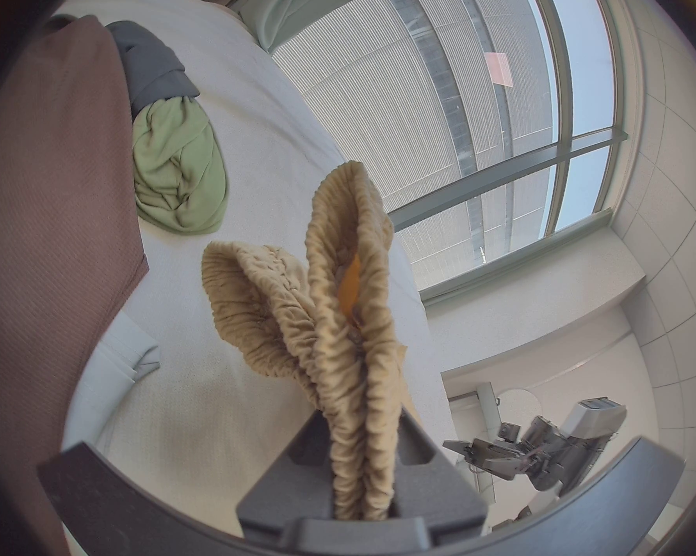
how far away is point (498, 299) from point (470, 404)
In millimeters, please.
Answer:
roughly 1323 millimeters
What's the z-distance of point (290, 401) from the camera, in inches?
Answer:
roughly 6.8 inches
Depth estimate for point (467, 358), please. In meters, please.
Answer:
roughly 1.686 meters
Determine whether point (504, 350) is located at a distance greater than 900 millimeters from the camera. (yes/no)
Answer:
yes
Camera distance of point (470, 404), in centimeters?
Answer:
roughly 190.3 centimeters
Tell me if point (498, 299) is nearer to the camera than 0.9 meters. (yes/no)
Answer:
no
